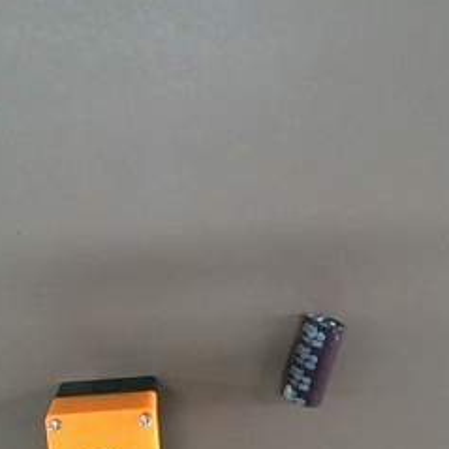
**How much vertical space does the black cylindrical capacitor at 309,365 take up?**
1.2 in

